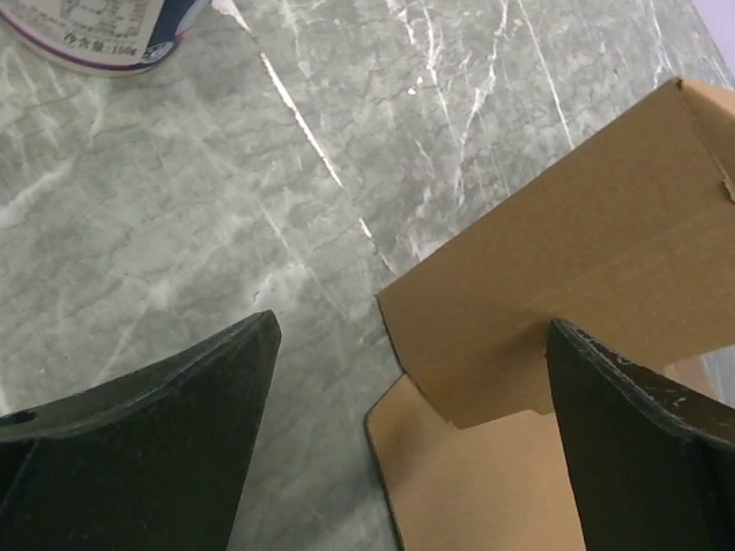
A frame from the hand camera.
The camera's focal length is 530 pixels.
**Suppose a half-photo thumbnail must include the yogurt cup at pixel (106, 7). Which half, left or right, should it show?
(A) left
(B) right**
A

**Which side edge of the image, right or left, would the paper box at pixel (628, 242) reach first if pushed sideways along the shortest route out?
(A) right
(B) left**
A

